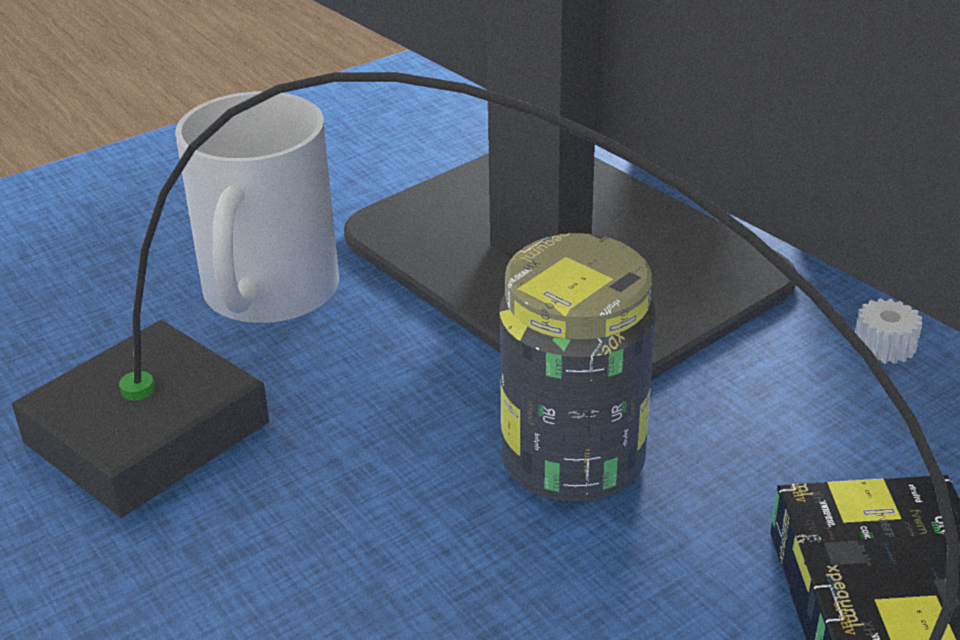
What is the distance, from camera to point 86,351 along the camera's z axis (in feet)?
2.298

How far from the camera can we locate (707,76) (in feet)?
2.005

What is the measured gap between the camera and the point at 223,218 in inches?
25.59

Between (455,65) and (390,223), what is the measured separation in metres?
0.097

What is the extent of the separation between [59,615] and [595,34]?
14.17 inches

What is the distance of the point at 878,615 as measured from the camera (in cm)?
50.8

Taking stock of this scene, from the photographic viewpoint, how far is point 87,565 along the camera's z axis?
1.896 feet

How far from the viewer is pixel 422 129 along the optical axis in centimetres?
88.9

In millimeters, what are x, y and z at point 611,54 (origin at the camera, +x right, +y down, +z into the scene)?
(64, -129, 655)

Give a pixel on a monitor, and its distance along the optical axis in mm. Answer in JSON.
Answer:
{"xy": [707, 108], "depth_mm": 619}

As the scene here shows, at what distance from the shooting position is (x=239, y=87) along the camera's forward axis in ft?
8.950

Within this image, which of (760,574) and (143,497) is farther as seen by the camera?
(143,497)

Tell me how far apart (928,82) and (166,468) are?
363 mm

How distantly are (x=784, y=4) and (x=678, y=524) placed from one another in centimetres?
22.6

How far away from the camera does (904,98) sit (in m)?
0.533

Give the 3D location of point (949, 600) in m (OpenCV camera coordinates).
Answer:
(0.142, 0.085, 0.407)

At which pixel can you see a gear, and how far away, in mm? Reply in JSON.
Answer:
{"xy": [889, 329], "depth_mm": 672}

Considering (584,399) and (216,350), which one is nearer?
(584,399)

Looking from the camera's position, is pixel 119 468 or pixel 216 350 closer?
pixel 119 468
